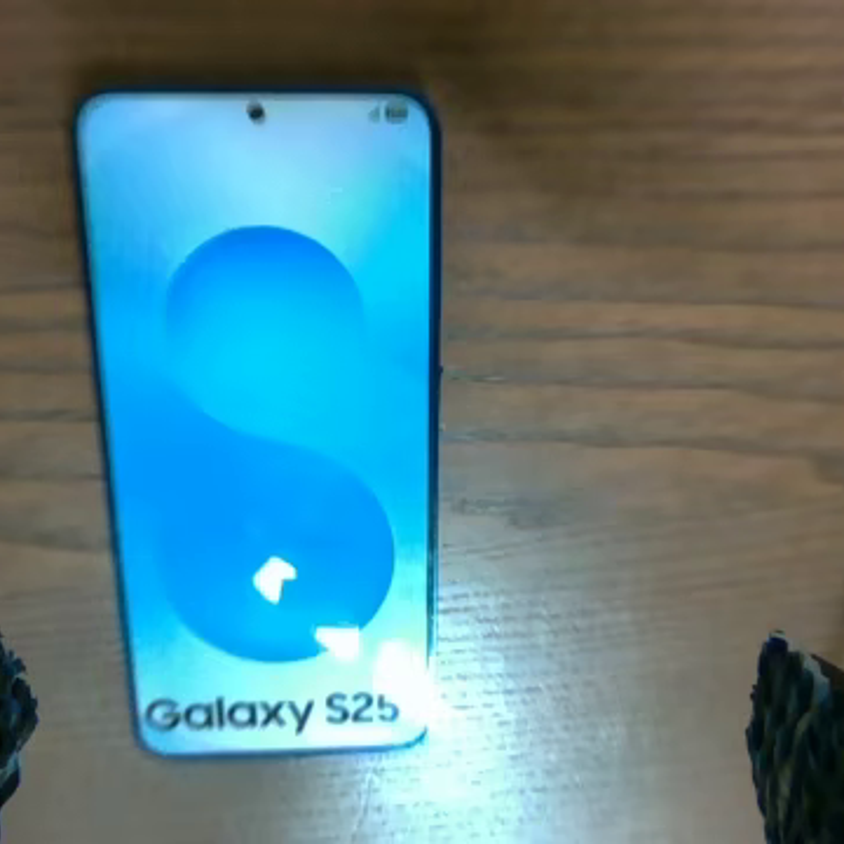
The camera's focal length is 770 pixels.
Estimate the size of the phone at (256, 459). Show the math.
True span ≈ 15.3 cm
Edge pixels: (256, 92), (256, 751)
Span in the image = 751 − 92 = 659 px
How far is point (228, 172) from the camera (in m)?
0.15
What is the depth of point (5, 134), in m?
0.16
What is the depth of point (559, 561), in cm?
19.3
